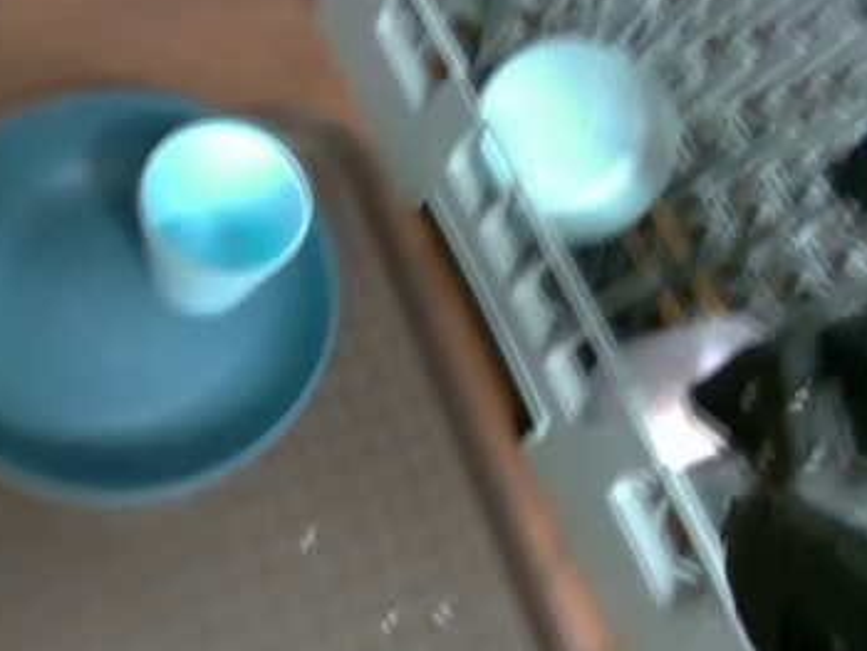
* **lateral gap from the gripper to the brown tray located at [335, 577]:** Left: 0.5 cm.
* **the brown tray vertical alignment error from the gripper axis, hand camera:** Down: 24.9 cm.
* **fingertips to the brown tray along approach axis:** 21.4 cm.
